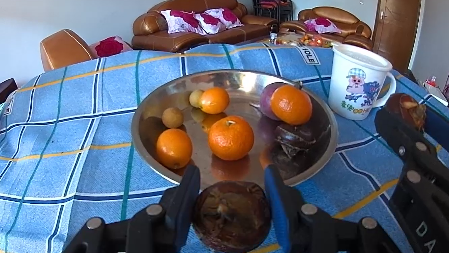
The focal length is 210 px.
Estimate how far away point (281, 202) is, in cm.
8.4
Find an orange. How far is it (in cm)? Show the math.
Pixel: (230, 138)
Edge pixels: (209, 147), (252, 130)
Size in the image = sqrt((252 - 209)**2 + (147 - 130)**2) = 46 px
Actual size ~ 4.6 cm
Depth = focal length * actual size / size in the image = 210 * 4.6 / 46 = 21.0 cm
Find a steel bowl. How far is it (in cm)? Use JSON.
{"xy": [245, 86], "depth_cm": 33.0}
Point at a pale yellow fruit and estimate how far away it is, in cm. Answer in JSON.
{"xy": [172, 118], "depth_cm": 25.0}
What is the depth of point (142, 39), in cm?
216.1
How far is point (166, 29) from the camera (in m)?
2.205
